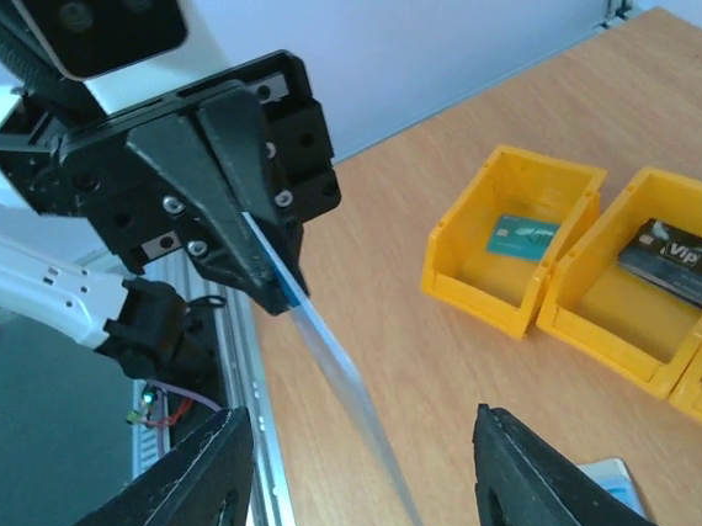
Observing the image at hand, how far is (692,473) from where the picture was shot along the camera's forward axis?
36.8 cm

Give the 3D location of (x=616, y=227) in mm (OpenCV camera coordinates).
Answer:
(248, -33, 445)

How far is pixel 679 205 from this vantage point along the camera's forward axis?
44.5cm

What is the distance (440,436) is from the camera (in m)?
0.45

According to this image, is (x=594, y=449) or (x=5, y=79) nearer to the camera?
(x=594, y=449)

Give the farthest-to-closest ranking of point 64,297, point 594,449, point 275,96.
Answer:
point 64,297
point 594,449
point 275,96

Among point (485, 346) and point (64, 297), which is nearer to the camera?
point (64, 297)

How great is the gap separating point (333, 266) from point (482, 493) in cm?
53.1

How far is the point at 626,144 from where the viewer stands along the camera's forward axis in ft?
1.86

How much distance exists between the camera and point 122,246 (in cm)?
19.8

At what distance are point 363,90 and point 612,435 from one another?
0.56m

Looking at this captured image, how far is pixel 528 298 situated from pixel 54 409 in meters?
0.61

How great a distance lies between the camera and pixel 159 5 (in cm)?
14.7

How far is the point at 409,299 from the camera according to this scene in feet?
1.80

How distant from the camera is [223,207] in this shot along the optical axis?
0.15 meters

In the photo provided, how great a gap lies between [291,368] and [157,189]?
394mm

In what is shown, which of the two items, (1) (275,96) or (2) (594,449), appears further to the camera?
(2) (594,449)

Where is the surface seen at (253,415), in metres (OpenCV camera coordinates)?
(-0.107, 0.168, 0.532)

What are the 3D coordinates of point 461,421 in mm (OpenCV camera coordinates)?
(104, 149, 452)

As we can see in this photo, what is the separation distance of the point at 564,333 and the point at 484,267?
12.7cm

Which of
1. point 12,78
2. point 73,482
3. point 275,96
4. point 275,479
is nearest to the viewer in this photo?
point 275,96

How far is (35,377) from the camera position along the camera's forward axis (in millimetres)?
684

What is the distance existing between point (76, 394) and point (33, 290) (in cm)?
27.4
